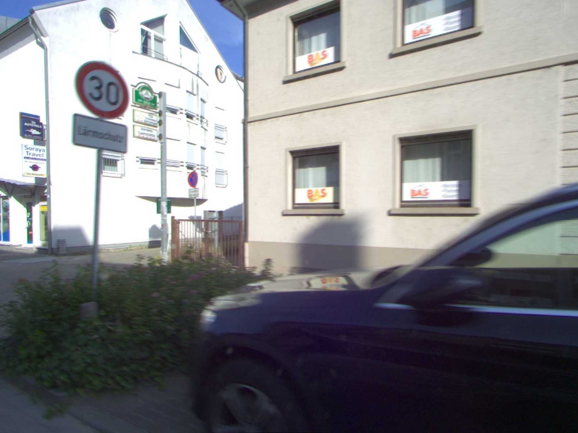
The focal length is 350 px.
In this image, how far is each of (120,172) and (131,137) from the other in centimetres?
1396

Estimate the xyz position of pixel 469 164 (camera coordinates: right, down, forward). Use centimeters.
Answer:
(358, -98, 711)

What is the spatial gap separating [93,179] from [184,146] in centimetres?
512

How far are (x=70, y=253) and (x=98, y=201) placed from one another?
104 inches

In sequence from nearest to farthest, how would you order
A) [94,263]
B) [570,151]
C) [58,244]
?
1. [570,151]
2. [94,263]
3. [58,244]

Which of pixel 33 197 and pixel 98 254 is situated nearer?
pixel 98 254

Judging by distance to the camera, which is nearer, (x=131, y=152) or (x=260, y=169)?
(x=131, y=152)

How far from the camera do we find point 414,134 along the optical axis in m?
7.19

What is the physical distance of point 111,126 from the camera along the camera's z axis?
3.93 metres

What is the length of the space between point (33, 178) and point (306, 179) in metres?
13.2

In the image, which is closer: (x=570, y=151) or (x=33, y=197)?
(x=570, y=151)

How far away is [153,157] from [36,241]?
6.29m

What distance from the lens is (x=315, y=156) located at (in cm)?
892

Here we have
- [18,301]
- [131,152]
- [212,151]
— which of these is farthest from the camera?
[212,151]

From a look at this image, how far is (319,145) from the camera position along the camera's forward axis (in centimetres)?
834

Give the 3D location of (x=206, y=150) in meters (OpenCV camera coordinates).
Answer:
(-5.03, -3.87, 21.48)

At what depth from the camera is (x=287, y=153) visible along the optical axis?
346 inches

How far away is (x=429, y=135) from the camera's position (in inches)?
281

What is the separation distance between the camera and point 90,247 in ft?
51.2

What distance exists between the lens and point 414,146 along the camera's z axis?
768 centimetres

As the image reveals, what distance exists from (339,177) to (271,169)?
176 centimetres

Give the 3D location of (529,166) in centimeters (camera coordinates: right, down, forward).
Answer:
(413, -83, 620)

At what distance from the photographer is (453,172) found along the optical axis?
7.29 m
